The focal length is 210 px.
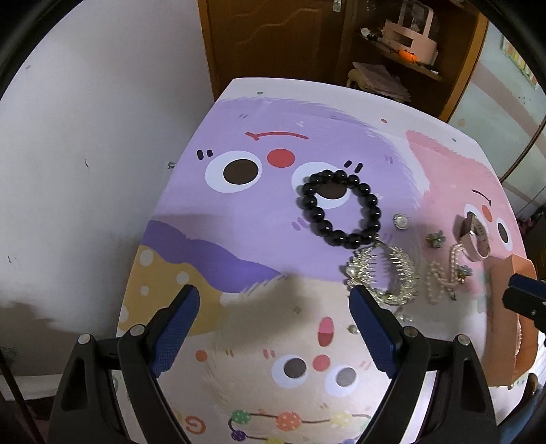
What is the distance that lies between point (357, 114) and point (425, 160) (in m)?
0.139

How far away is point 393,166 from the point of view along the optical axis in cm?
24.5

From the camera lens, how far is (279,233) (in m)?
0.198

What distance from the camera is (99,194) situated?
524mm

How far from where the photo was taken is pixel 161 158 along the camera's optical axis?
0.884 meters

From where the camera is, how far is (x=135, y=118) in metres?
0.610

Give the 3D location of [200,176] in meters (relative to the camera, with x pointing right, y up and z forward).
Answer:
(-0.083, 0.066, 0.231)

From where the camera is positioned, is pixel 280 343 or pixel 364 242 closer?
pixel 280 343

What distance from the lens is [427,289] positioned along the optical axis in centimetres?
16.9

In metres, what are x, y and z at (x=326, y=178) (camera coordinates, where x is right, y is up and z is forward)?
(0.059, 0.058, 0.219)

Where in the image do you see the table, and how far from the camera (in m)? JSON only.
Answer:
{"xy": [205, 246], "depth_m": 0.192}

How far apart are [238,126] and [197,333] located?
10.46 inches

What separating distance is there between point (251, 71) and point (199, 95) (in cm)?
38.5

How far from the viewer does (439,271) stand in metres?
0.175

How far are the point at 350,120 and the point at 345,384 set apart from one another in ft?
1.158

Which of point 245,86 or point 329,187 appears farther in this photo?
point 245,86

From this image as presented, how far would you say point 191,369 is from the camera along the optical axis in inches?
5.52

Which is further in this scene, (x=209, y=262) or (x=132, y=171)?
(x=132, y=171)
